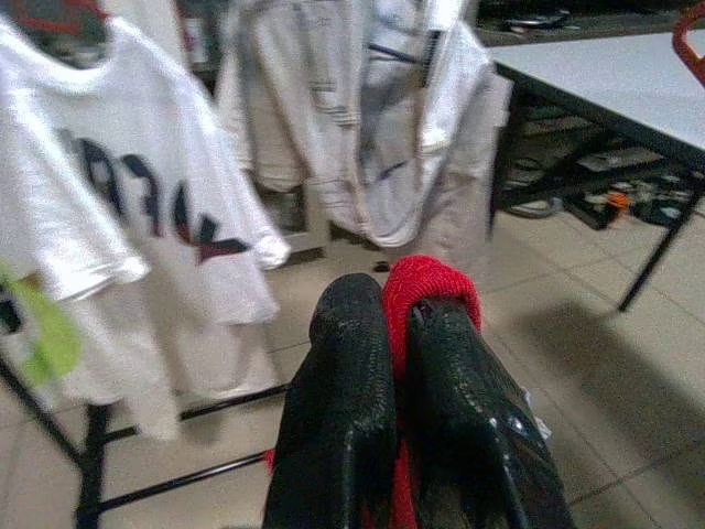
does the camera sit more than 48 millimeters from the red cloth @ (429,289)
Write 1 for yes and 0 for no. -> 1
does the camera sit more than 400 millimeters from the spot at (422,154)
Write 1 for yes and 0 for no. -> 1
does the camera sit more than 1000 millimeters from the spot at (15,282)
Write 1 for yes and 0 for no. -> 0
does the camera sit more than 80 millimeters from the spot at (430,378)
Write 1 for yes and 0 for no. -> 0
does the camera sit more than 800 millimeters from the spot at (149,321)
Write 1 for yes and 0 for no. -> 0
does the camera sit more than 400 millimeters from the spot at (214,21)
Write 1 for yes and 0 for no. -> 1
